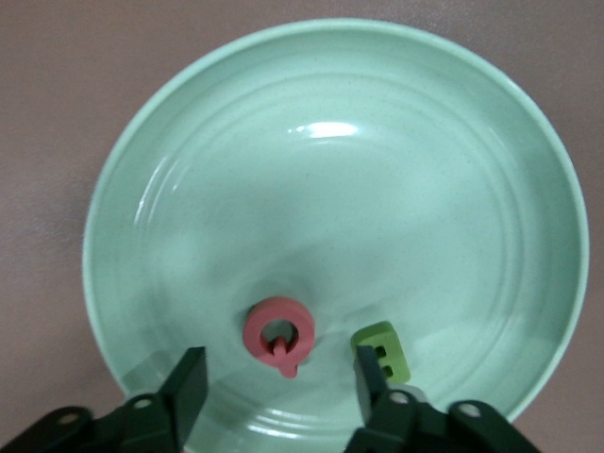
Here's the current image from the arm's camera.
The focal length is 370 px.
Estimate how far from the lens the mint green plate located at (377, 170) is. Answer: 15.6 centimetres
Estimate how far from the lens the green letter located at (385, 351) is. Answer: 17.0 centimetres
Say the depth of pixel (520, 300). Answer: 16.1 centimetres
